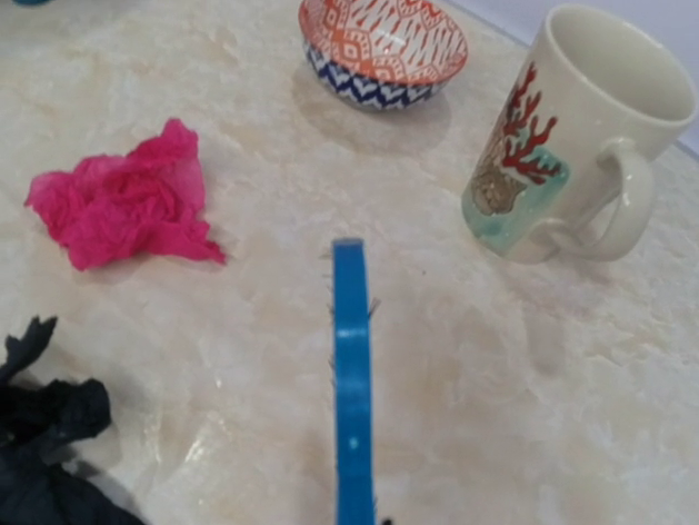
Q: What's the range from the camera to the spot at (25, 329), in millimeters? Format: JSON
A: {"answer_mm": 260}
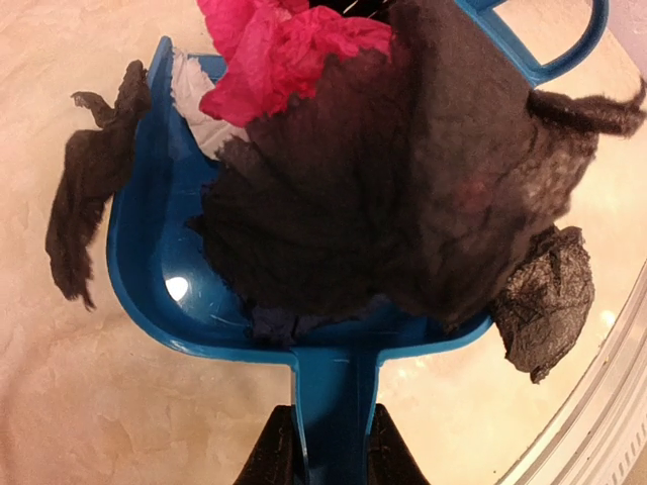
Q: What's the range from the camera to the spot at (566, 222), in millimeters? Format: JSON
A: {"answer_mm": 210}
